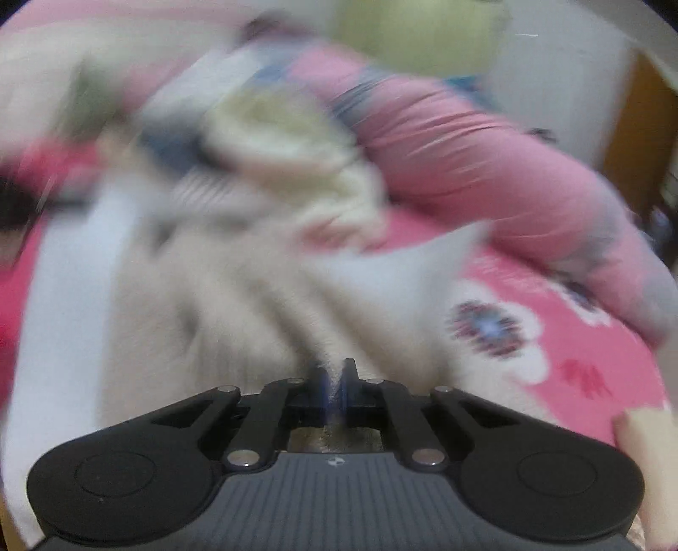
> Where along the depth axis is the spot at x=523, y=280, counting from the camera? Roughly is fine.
approx. 0.59 m
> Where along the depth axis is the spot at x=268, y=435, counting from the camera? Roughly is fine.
approx. 0.07 m
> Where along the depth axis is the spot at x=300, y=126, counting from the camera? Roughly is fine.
approx. 0.50 m
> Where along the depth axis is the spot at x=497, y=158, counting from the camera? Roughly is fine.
approx. 0.53 m
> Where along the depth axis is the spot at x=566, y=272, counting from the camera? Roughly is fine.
approx. 0.63 m
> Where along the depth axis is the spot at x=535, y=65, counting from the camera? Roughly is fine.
approx. 1.54 m
